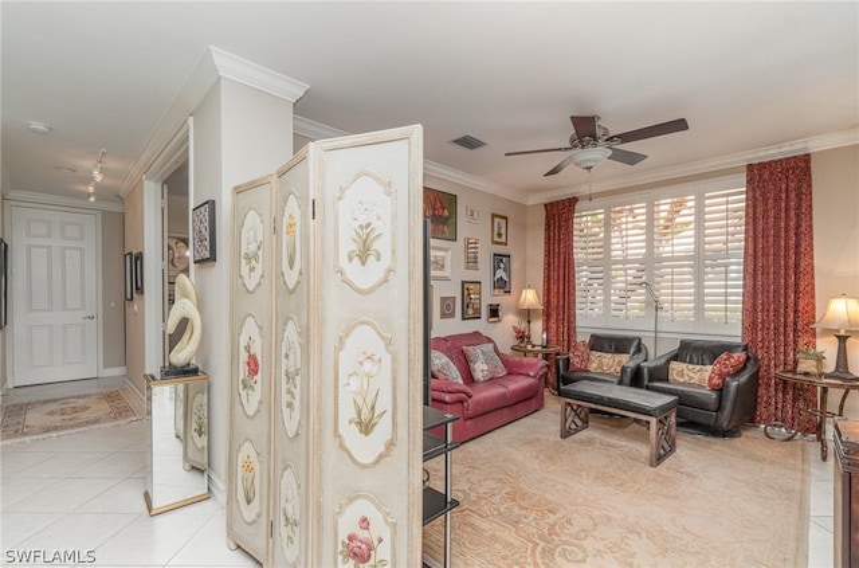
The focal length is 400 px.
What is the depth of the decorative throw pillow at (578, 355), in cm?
487.1
